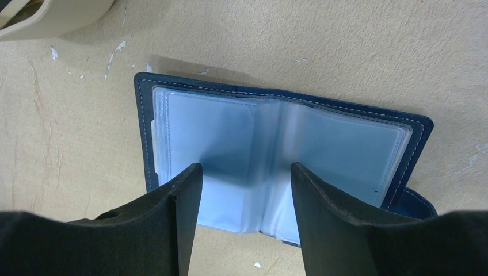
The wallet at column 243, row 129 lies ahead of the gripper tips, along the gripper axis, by 0.01 metres.
